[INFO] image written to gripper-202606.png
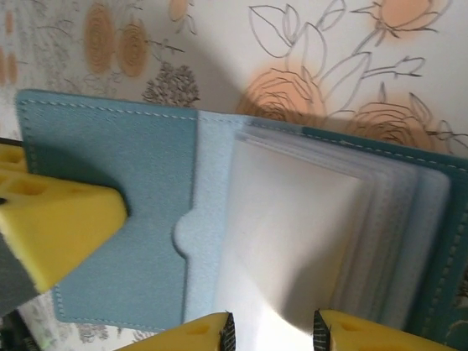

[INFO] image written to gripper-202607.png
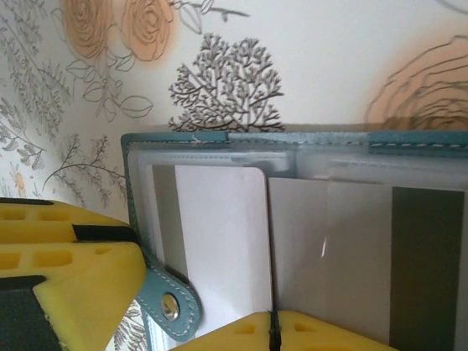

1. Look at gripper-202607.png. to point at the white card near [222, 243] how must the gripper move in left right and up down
left 1.6 centimeters, then up 1.8 centimeters
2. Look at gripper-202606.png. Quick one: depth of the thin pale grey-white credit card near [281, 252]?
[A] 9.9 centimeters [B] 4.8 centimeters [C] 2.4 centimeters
A
